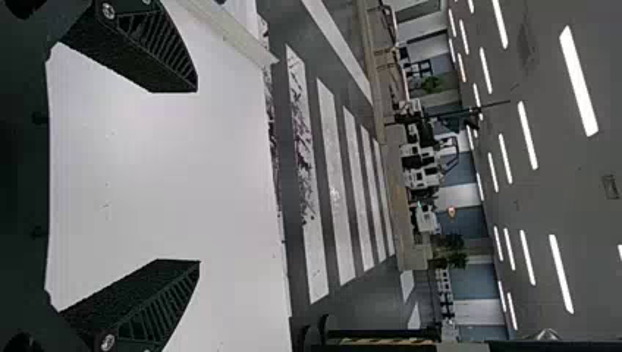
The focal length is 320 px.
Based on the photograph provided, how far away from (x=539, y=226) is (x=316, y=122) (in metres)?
5.362

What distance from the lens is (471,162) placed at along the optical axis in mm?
14198

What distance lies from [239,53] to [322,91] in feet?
10.107

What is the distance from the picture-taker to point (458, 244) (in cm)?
1383.4

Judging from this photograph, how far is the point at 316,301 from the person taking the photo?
258.9 centimetres

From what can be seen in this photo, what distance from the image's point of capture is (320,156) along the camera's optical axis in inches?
127.57

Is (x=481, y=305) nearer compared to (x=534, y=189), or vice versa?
(x=534, y=189)

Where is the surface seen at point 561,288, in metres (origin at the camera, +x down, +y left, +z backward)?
(1.944, -4.186, -5.393)

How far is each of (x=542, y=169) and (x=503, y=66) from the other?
246.7 centimetres

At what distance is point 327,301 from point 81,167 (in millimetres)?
2732

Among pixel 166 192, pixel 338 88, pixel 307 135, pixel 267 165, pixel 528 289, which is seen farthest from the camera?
pixel 528 289

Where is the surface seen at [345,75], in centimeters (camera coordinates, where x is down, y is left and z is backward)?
(-151.1, -44.8, -484.9)

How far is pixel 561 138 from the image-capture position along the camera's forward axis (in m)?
4.316

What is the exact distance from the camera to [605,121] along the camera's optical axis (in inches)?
124.52

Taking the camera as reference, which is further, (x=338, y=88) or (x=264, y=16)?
(x=338, y=88)

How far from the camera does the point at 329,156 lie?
11.504 feet

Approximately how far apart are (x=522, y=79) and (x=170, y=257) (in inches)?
258.68

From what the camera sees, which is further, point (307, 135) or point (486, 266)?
point (486, 266)

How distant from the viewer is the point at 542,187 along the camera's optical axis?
18.006ft

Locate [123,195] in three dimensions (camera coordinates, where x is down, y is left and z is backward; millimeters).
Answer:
(25, 230, -380)

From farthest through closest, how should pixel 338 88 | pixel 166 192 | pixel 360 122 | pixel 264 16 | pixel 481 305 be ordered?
pixel 481 305 → pixel 360 122 → pixel 338 88 → pixel 264 16 → pixel 166 192

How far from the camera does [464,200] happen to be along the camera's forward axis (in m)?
14.150

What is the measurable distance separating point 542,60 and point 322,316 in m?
4.656
